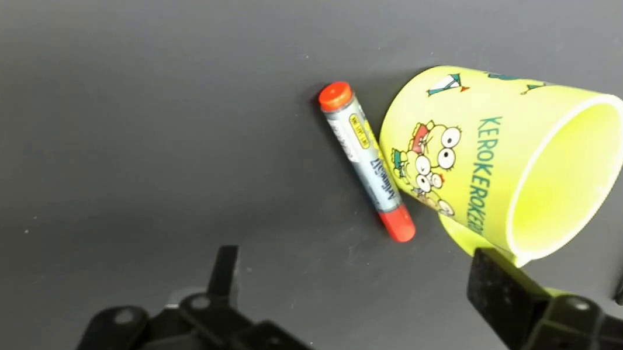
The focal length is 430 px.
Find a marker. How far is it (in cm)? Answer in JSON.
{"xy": [338, 103], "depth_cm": 22.7}
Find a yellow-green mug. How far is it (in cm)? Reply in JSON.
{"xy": [505, 145], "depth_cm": 19.7}
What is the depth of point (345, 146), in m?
0.249
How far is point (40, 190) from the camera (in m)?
0.191
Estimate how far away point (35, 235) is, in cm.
19.8
